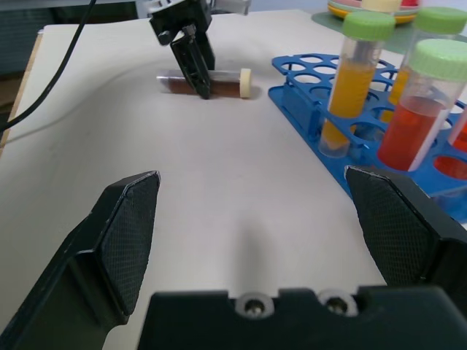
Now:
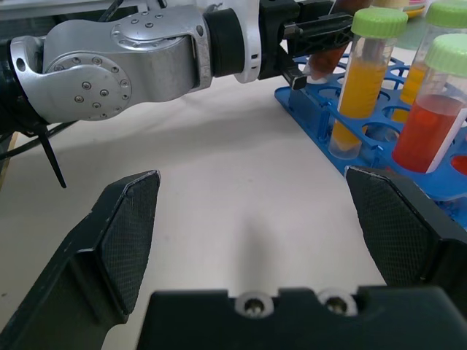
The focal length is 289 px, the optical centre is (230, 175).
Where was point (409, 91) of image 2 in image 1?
[396, 93]
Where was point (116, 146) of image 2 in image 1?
[110, 140]
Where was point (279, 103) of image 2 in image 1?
[272, 101]
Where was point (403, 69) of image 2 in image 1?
[393, 72]
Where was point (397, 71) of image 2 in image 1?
[387, 73]
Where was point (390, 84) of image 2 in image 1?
[380, 86]
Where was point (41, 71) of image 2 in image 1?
moved
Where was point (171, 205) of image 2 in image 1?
[162, 198]
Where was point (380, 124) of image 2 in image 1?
[368, 124]
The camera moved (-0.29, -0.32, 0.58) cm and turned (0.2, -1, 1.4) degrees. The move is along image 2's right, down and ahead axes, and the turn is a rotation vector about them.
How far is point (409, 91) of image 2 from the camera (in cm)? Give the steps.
Match in image 1: (396, 93)
Lens distortion: small
Without the rotation = (396, 93) rotated by (-0.2, 1, -1.4) degrees = (401, 89)
Parallax in x = 401 - 409 = -8 px, too small to triangulate
Estimated depth ≈ 23.5 cm
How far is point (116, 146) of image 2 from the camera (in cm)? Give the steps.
Match in image 1: (110, 140)
Lens distortion: small
Without the rotation = (110, 140) rotated by (-0.2, 1, -1.4) degrees = (115, 144)
Parallax in y = 144 - 146 = -2 px, too small to triangulate
Estimated depth ≈ 27.4 cm
